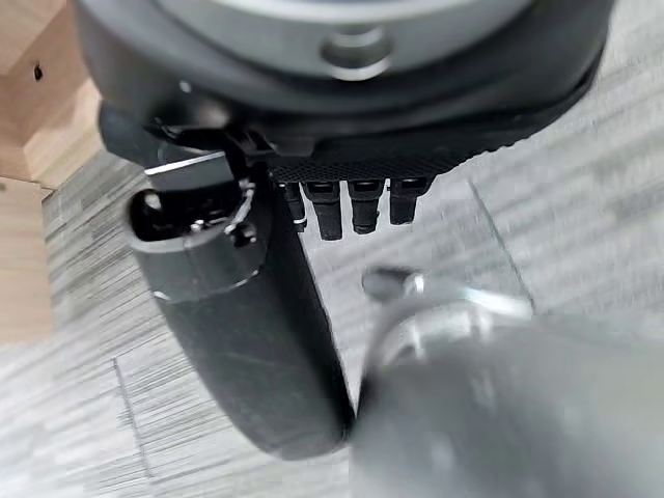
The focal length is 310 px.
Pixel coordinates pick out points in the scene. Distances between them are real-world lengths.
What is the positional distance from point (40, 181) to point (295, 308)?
3.348 feet

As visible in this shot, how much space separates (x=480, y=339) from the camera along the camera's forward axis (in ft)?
0.383

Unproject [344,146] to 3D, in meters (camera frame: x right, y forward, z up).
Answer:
(0.003, 0.063, 0.023)

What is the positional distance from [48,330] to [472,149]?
41.72 inches

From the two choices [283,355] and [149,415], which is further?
[149,415]

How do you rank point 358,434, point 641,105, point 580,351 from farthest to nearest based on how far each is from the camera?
point 641,105 → point 580,351 → point 358,434

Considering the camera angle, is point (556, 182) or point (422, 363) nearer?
point (422, 363)

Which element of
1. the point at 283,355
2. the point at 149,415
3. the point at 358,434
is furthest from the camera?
the point at 149,415

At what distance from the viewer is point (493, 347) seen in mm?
112

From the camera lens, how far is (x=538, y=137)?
0.543 metres

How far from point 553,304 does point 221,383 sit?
1.995 feet

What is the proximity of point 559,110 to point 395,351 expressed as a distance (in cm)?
8.9

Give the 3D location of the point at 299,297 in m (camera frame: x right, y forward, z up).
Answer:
(-0.007, 0.071, -0.009)

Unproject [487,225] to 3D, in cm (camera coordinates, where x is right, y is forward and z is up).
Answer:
(27.9, 56.0, 6.0)

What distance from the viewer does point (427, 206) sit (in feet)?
1.911

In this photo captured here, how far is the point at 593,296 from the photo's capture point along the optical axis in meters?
0.518

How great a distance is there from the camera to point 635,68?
1.675 feet

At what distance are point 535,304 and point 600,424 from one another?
485 mm

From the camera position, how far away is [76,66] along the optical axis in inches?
30.41

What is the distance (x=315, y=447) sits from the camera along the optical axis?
0.093 metres

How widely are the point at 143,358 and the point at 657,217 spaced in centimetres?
102.4

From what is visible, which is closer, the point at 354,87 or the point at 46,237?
the point at 354,87

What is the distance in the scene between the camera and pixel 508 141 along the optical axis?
0.068 metres
